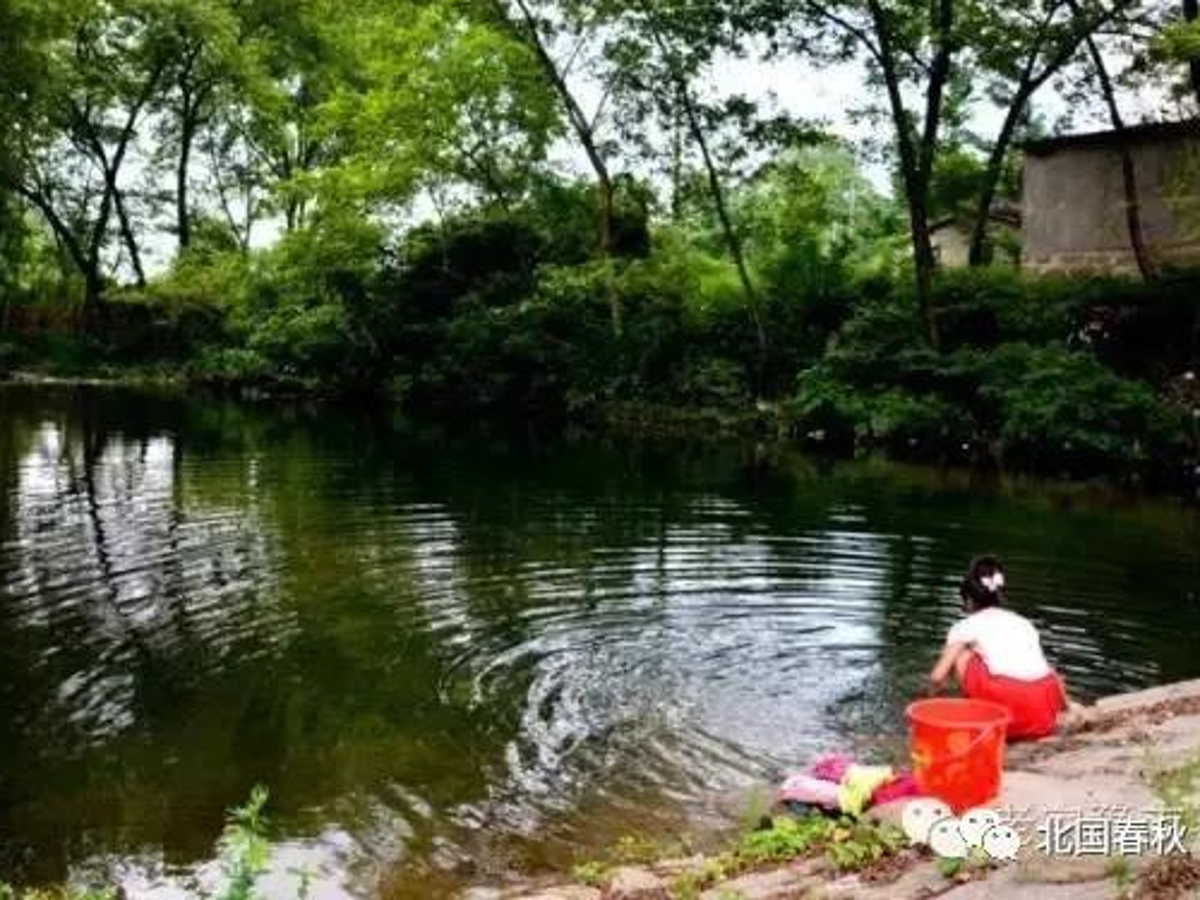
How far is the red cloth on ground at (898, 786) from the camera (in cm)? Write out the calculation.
Opposite edges: (866, 803), (922, 789)
Actual span ≈ 28.3 cm
Span in pixels = √((922 − 866)² + (803 − 789)²) = 58 px
Focal length ≈ 1200 px
Distance = focal length × actual span ÷ span in pixels = 1200 × 28.3 ÷ 58 = 585.5 cm
